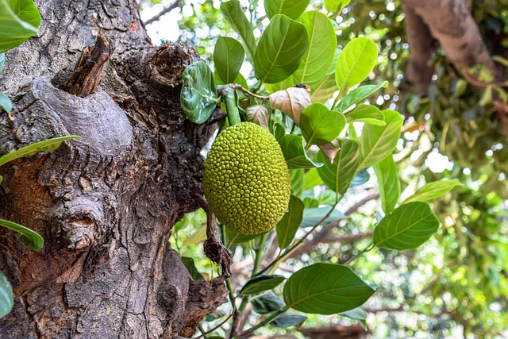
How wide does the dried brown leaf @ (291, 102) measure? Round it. 6 cm
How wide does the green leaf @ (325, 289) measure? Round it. 9 cm
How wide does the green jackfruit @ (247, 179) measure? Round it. 13 cm
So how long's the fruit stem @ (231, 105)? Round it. 6 cm
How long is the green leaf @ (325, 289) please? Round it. 16 cm
